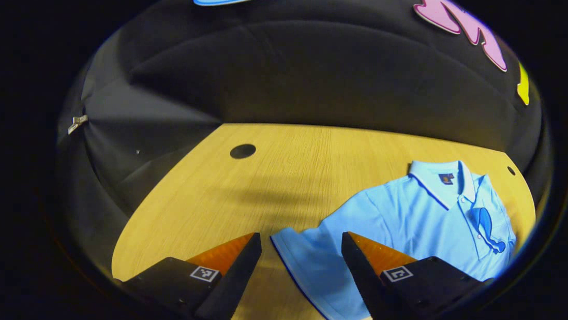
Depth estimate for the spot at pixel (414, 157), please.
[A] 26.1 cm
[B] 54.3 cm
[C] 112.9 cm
A
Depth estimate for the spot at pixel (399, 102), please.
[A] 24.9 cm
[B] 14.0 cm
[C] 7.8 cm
A
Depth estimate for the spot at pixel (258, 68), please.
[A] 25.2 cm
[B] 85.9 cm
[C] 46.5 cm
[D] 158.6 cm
A
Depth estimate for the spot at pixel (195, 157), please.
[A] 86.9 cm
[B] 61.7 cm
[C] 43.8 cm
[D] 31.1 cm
D
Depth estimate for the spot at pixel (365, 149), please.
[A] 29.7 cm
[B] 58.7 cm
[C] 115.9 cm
A
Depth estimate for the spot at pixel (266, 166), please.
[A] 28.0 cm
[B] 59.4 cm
A
